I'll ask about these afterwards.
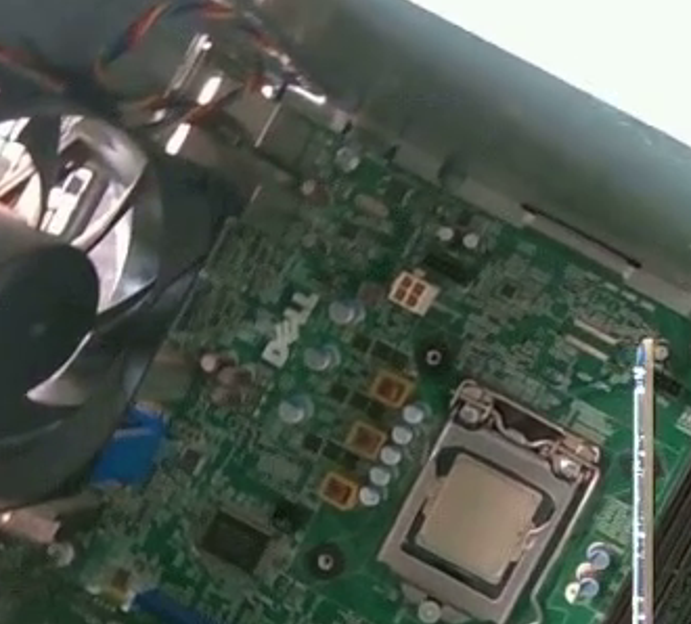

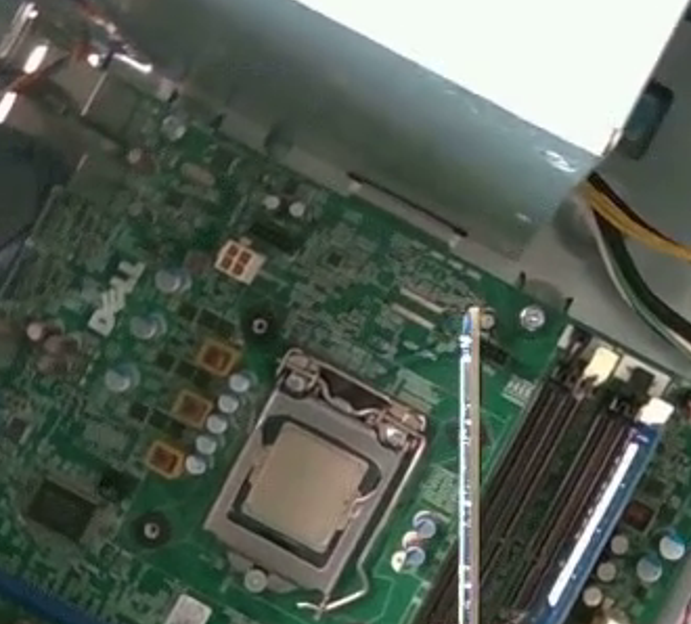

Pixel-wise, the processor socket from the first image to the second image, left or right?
Left
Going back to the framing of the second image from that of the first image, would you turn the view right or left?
Right
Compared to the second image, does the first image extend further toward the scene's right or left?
Left
